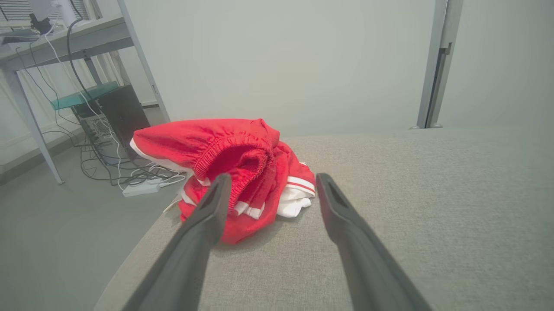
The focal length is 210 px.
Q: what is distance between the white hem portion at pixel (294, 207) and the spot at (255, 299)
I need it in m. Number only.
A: 0.109
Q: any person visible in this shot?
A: No, nobody in view
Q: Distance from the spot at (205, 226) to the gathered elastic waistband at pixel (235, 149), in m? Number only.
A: 0.171
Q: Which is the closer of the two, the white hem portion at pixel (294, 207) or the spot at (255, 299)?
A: spot at (255, 299)
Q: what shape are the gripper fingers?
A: They're long, narrow dark bars that slant toward each other and taper to rounded tips.
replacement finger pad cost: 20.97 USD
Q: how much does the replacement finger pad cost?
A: The replacement finger pad costs 20.97 USD.
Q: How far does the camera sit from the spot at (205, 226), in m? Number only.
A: 0.075
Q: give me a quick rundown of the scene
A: A crumpled red garment with white trim is lying on a grey surface, with two dark gripper fingers in the foreground. Behind it is a pale wall or partition, and on the left there's a desk with a tangle of cables underneath.
